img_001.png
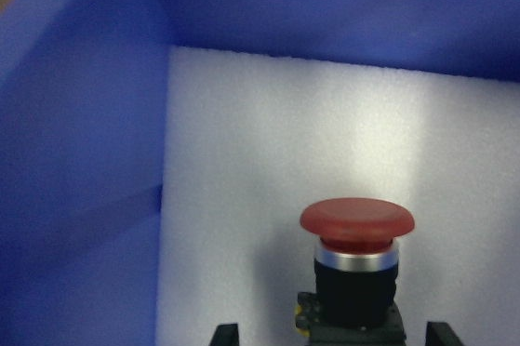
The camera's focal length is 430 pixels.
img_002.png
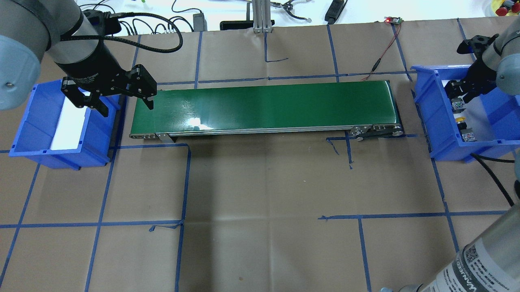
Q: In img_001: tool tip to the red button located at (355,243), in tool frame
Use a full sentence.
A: In the tool frame, the red button located at (355,243) is offset from the fingertips by 0.7 cm to the right, 4.2 cm up and 1.5 cm back.
